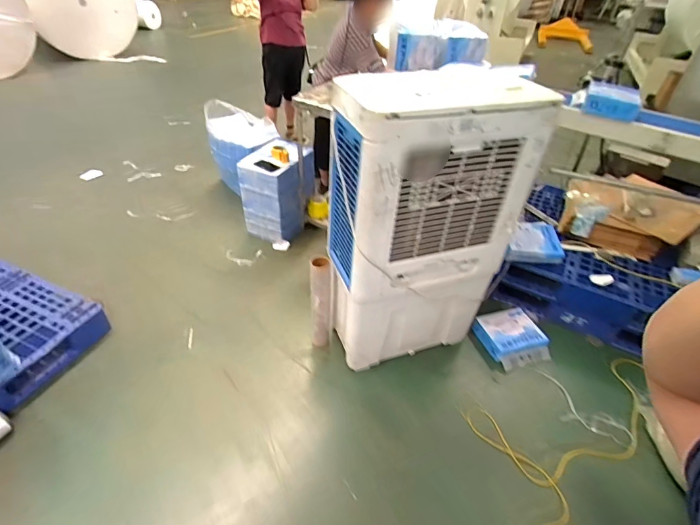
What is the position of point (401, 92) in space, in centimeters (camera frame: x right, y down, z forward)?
(15.6, -51.3, 116.8)

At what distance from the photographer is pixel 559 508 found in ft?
4.631

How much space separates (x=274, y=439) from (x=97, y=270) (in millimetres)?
1466

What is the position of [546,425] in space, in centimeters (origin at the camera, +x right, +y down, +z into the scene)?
(85.7, 71.1, 168.3)

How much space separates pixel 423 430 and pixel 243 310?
1.020 metres

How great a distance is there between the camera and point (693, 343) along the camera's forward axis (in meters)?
0.231

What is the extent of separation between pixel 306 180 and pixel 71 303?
4.566ft

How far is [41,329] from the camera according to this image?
1687 mm

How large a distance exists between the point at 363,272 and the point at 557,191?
5.481 ft

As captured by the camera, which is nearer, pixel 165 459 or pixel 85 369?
pixel 165 459

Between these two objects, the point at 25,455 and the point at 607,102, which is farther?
the point at 607,102

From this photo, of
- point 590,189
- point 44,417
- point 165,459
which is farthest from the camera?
point 590,189

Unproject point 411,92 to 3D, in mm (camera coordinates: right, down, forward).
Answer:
(184, -510, 1161)

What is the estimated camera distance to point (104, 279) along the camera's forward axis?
211.1cm

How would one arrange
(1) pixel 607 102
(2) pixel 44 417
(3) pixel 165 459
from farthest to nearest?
(1) pixel 607 102 > (2) pixel 44 417 > (3) pixel 165 459

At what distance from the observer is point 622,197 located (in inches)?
81.51

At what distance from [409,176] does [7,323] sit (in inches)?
72.15

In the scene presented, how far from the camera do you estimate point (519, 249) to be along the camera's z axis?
74.91 inches

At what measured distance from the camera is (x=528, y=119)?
1194mm

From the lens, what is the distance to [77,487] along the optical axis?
1369mm

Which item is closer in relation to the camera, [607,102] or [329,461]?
[329,461]

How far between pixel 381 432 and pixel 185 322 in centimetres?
105.9

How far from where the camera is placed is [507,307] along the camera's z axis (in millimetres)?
2013
